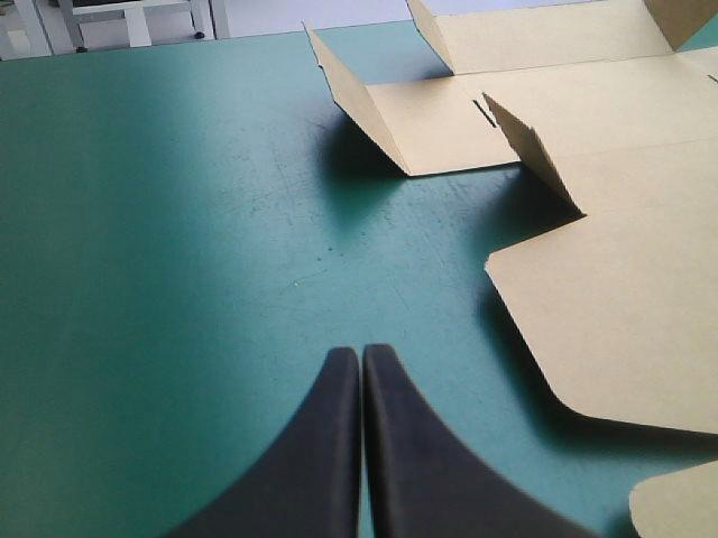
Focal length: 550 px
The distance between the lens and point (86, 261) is 39.8 cm.
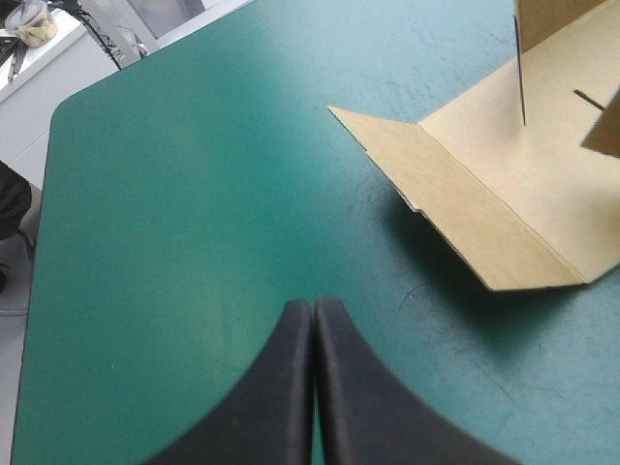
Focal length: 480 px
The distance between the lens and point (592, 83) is 38.5 cm.
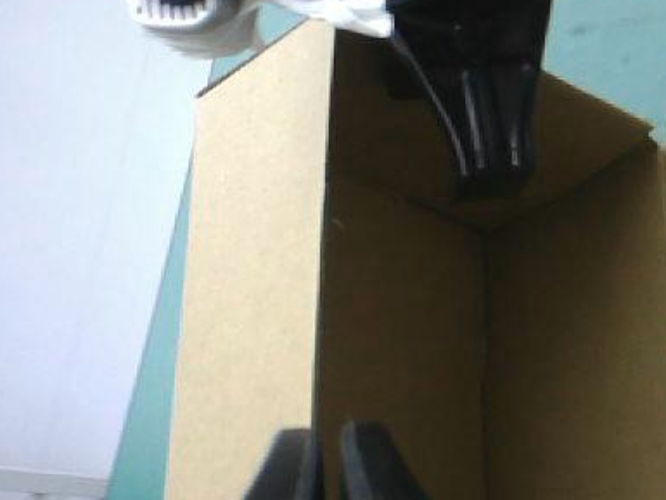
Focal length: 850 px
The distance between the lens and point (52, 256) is 244.3 cm.
